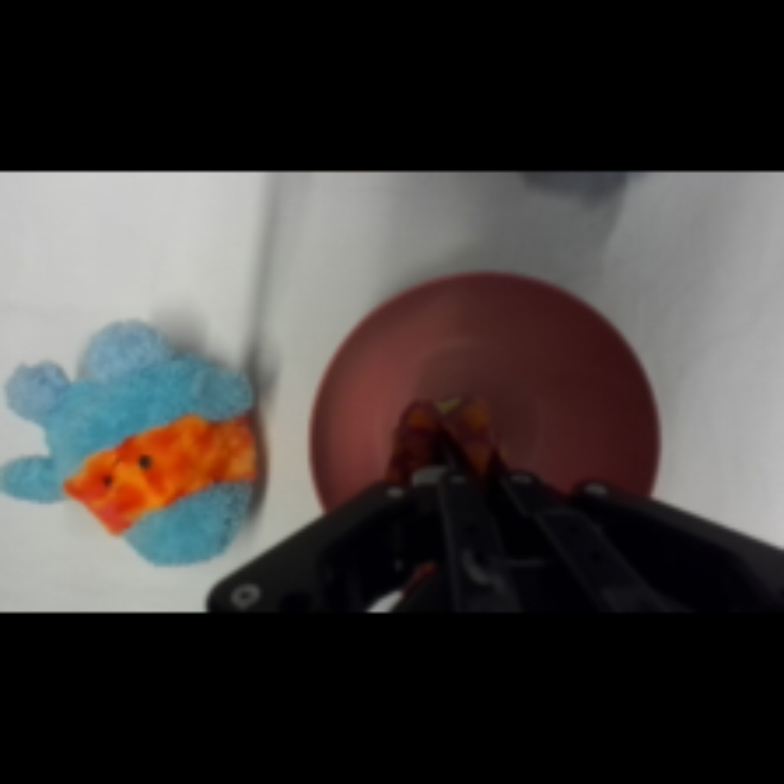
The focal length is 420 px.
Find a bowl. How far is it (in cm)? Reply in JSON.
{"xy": [526, 341], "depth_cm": 25.0}
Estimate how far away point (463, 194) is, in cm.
26.2
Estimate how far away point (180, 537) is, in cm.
23.3
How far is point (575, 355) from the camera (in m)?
0.234
